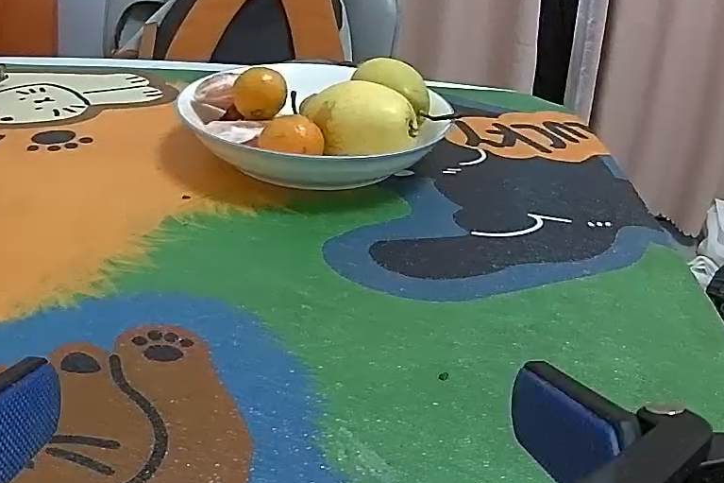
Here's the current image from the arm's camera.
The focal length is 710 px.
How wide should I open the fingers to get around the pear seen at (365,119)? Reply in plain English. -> I'd say 7.0 cm.
